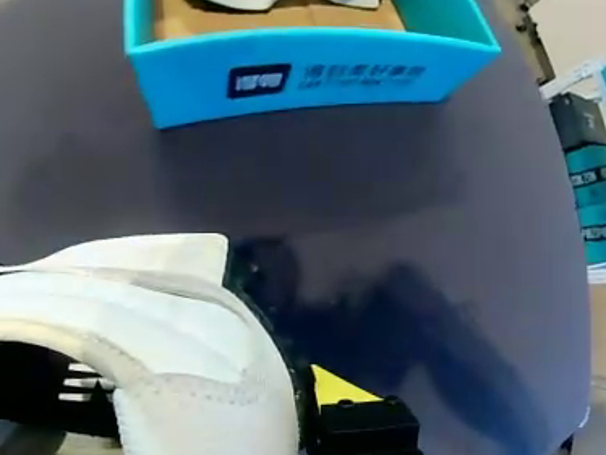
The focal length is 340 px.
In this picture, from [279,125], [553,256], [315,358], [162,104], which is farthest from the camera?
[553,256]

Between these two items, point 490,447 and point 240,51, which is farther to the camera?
point 490,447

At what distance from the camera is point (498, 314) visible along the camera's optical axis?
41.0cm

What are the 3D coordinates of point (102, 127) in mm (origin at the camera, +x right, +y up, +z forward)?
(-219, 115, 321)

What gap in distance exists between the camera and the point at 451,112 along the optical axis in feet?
1.429

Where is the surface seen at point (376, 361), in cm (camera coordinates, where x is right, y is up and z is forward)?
(8.5, -15.0, 35.8)

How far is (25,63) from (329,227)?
456 mm

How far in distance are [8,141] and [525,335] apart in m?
0.756

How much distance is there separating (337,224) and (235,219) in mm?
109

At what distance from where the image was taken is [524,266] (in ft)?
1.427

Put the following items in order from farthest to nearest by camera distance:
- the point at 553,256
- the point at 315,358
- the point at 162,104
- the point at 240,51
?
1. the point at 553,256
2. the point at 315,358
3. the point at 162,104
4. the point at 240,51

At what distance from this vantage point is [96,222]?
30.7 centimetres

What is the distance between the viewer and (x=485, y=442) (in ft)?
1.259

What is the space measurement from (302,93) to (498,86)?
14.78 inches

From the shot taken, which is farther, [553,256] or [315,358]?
[553,256]

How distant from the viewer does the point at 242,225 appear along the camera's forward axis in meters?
0.344

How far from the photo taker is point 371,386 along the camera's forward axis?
35.3 cm

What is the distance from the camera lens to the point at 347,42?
258 mm

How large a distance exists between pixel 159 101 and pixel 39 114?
0.603 feet

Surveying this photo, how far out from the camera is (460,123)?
437 millimetres

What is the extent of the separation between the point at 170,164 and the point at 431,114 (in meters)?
0.338

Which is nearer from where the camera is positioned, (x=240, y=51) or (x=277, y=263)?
(x=240, y=51)

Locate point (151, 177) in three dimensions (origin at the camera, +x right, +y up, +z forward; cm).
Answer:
(-15.6, 5.4, 32.8)
